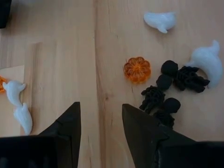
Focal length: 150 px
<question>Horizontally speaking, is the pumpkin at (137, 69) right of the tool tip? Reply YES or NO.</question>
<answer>YES</answer>
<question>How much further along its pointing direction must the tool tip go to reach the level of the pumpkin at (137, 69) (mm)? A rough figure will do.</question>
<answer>~31 millimetres</answer>
